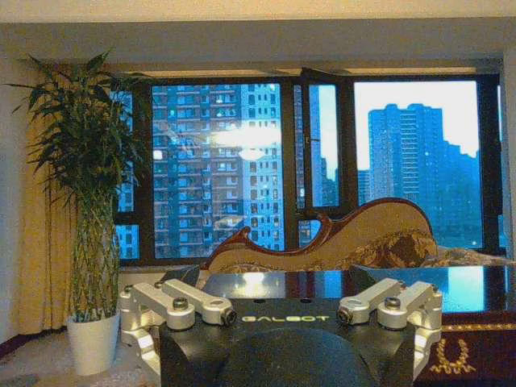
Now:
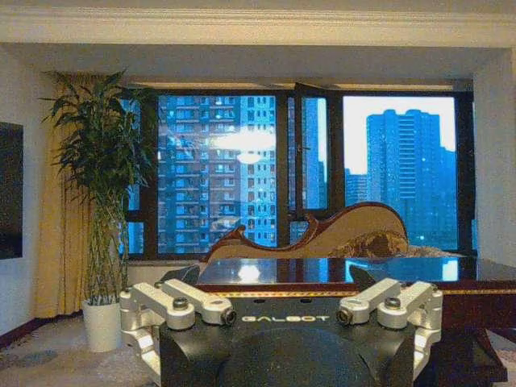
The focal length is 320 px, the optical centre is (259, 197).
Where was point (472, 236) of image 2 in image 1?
[499, 232]
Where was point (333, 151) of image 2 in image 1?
[344, 144]
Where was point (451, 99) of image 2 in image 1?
[474, 83]
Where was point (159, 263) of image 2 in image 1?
[156, 269]
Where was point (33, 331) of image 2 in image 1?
[15, 350]
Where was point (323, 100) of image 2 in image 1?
[333, 87]
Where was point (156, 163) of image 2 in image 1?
[150, 160]
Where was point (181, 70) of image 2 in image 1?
[174, 55]
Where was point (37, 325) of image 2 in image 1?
[20, 342]
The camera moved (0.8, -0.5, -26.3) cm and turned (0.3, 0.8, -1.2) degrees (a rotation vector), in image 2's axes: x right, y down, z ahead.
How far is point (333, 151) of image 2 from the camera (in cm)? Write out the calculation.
Same point in image 1: (344, 144)
Lens distortion: small
With the camera's turn undone = (344, 144) rotated by (-0.3, -0.8, 1.2) degrees = (340, 148)
Shift in x = 340 - 333 = 7 px, too small to triangulate
Estimated depth: about 306.6 cm
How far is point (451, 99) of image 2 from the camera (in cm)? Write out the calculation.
Same point in image 1: (474, 83)
Lens distortion: small
With the camera's turn undone = (474, 83) rotated by (-0.3, -0.8, 1.2) degrees = (469, 90)
Shift in x = 469 - 451 = 18 px
Pixels from centre = 469 - 259 = 210 px
Depth = (focal length * move right - pixels from centre * move ahead) / shift = (320 * 0.8 - 210 * (-26.3)) / 18 = (256 - (-5523)) / 18 = 5779 / 18 = 321.1 cm
